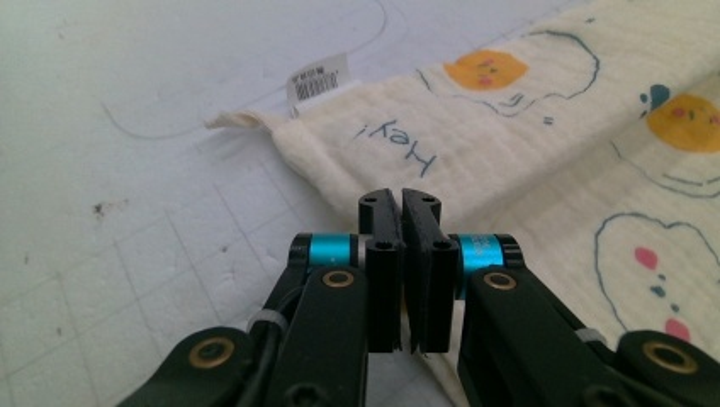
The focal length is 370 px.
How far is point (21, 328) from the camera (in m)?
0.116
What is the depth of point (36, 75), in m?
0.171
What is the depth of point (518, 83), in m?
0.156
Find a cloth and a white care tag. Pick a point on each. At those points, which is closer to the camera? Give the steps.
Cloth: pixel (554, 131), depth ≈ 13.1 cm
White care tag: pixel (321, 80), depth ≈ 16.6 cm
Depths: 13.1 < 16.6
Closer to the camera: cloth
